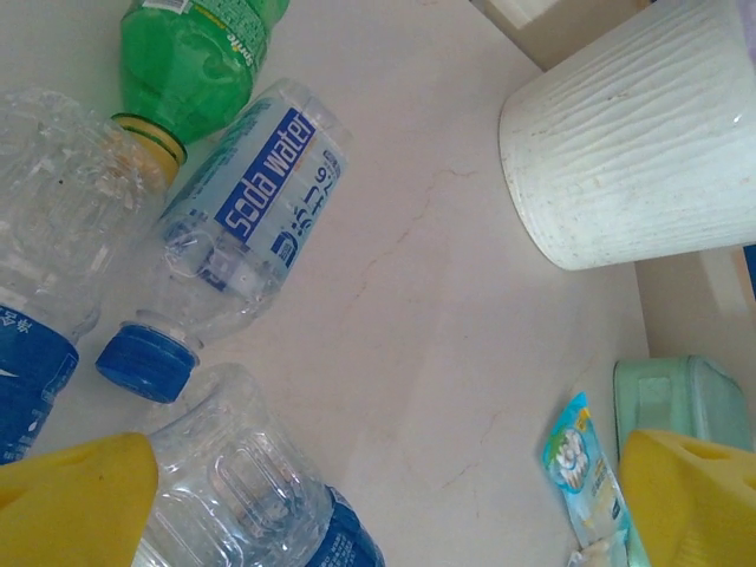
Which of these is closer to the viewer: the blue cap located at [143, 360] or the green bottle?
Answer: The blue cap.
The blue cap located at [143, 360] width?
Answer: 30 millimeters.
